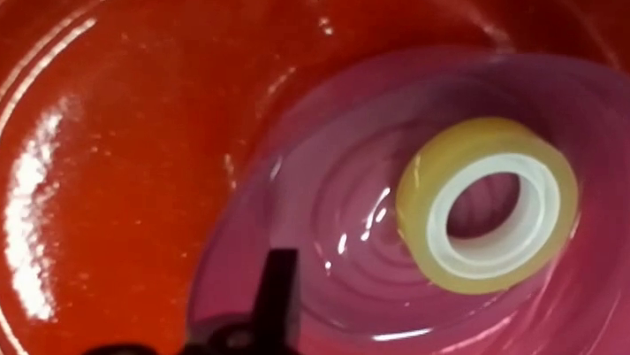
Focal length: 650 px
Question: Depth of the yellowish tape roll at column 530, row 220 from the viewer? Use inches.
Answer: 6.5

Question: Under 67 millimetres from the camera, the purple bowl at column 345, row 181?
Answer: No

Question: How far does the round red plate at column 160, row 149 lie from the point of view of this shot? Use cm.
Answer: 16.0

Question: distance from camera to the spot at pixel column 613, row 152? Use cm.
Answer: 16.6

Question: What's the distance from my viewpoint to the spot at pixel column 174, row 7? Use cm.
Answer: 14.4

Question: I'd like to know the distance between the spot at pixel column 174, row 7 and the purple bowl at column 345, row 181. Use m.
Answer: 0.057

